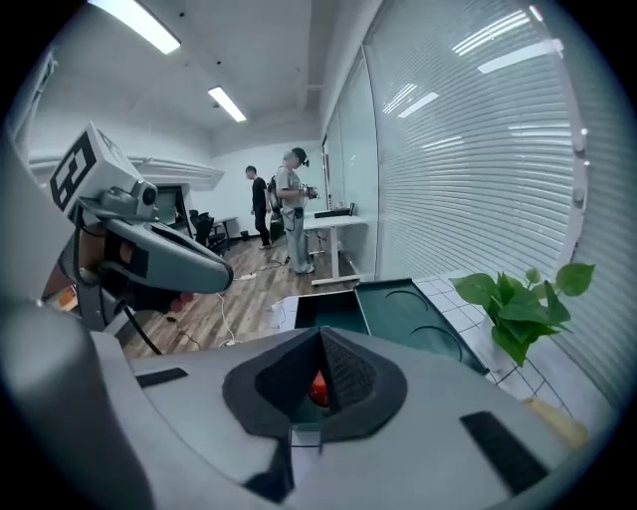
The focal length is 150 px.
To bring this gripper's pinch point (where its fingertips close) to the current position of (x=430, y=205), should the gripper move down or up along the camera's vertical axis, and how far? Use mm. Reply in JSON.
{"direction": "up", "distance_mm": 286}

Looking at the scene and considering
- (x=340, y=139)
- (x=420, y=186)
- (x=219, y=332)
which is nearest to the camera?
(x=420, y=186)

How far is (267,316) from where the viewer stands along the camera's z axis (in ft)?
4.608

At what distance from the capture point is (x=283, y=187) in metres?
1.604

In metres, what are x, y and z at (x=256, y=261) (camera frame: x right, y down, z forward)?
(-1.240, 0.127, 2.716)

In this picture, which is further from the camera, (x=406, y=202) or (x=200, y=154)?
(x=200, y=154)

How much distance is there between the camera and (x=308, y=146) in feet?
11.217

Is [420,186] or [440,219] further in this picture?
[420,186]

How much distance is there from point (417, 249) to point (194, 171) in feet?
13.889

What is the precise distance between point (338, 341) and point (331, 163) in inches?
122.11

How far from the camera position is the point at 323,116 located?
2487 mm

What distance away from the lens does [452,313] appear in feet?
0.952

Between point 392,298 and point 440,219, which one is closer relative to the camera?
point 392,298

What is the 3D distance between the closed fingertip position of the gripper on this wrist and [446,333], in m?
0.228

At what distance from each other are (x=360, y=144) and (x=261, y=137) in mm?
3450

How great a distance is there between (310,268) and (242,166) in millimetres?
3459

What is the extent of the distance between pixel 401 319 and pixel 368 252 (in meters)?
1.295

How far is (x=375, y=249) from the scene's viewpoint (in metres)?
1.305

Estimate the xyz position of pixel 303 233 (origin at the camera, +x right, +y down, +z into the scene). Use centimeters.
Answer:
(-24.8, -28.2, 197.6)

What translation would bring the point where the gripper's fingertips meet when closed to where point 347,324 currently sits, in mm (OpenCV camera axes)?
(64, 99, 203)

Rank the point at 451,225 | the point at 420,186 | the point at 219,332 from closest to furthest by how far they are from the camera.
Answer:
the point at 451,225
the point at 420,186
the point at 219,332

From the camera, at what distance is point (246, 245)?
3.696 m

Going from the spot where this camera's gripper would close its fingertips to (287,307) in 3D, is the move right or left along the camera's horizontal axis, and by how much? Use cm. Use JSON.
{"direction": "left", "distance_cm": 9.0}

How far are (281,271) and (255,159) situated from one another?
3194 mm

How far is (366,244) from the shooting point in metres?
1.512

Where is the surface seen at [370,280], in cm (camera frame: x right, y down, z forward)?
(50.0, 26.2, 148.8)

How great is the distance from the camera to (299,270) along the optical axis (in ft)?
7.062
